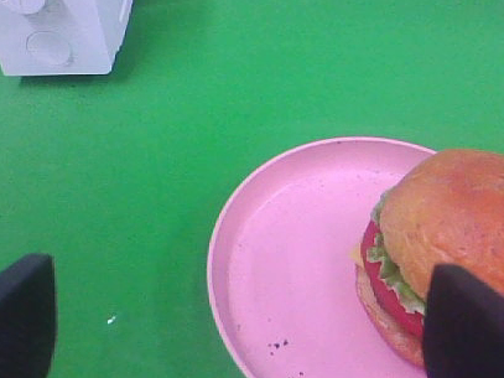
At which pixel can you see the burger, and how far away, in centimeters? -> (x=474, y=224), 31.5 cm
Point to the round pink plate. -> (x=296, y=262)
